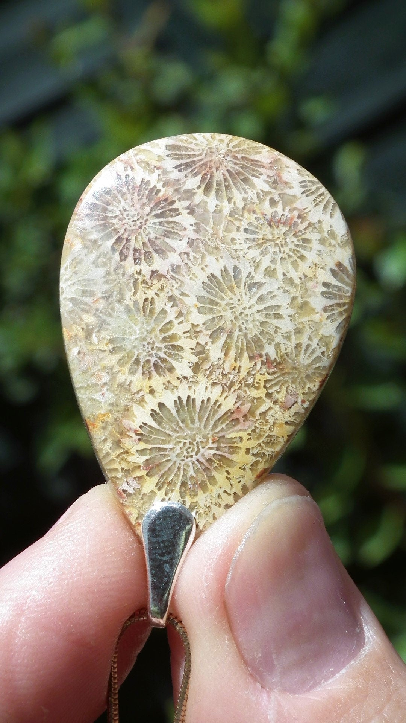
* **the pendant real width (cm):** 2.5
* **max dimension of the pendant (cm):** 4.4
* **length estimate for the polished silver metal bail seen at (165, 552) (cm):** 1.1
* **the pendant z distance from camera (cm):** 8.6
